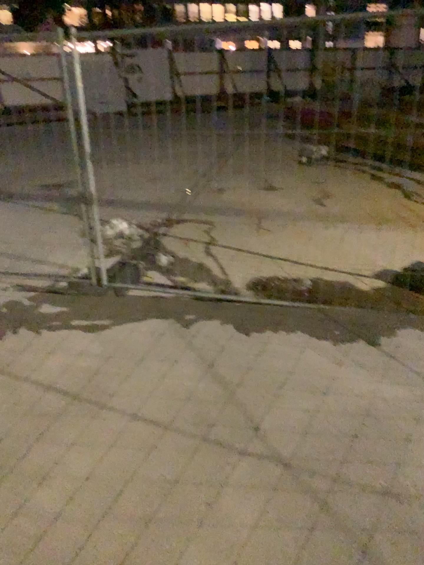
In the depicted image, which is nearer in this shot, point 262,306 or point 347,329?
point 347,329

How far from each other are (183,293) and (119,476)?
1.95 meters

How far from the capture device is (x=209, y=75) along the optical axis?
2922mm

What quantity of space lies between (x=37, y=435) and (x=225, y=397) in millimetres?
907

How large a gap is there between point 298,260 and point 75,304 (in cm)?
208

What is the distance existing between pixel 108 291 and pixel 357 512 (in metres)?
2.66

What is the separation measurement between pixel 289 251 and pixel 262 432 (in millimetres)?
2672

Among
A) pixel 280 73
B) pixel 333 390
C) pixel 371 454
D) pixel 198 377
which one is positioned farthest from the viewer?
pixel 280 73

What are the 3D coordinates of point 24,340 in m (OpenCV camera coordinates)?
(-1.25, 0.42, 3.14)

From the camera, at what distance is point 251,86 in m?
2.86

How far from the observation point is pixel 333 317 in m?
3.10

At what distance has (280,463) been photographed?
1.92 meters

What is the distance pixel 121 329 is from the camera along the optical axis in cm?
316

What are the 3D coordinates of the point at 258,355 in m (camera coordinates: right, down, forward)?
(0.27, 0.45, 2.70)

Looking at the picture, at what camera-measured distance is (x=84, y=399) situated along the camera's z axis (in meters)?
2.43

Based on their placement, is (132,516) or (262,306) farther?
(262,306)

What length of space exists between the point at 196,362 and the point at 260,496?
3.33 ft

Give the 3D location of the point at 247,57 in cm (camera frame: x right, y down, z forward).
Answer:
(21, -130, 278)

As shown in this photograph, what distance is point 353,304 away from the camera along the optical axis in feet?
11.6

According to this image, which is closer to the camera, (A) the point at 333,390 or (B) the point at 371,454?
(B) the point at 371,454

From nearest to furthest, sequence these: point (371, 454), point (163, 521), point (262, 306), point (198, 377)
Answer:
1. point (163, 521)
2. point (371, 454)
3. point (198, 377)
4. point (262, 306)

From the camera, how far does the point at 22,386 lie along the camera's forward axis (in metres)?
2.60

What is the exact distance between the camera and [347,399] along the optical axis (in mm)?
2283
